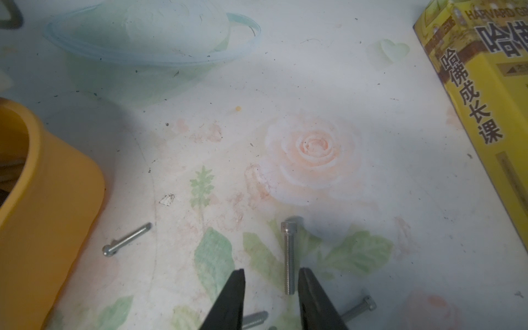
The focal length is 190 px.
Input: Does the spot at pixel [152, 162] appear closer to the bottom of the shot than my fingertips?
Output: no
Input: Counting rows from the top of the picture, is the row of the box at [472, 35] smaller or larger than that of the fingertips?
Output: smaller
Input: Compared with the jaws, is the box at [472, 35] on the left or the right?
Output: right
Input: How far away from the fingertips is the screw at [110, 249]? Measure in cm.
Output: around 13.5 centimeters
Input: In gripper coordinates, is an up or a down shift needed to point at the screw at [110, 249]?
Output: down
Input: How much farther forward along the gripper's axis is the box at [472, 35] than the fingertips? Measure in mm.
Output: around 150 millimeters
